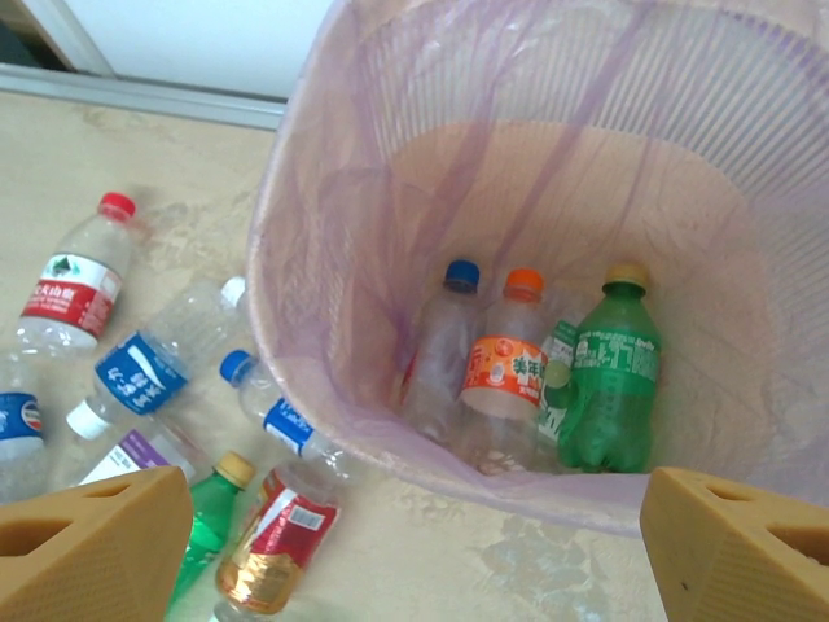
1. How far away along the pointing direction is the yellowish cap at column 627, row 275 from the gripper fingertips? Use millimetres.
Still 297 mm.
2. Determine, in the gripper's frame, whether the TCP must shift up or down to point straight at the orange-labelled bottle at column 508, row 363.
Move the gripper down.
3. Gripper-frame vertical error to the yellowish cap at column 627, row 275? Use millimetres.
Move the gripper 83 mm down.
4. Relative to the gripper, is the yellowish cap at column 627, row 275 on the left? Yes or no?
no
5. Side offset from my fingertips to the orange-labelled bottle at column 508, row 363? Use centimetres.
Close to 6.5 cm to the right.
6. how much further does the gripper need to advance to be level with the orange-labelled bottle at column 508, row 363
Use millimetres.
Estimated 239 mm.
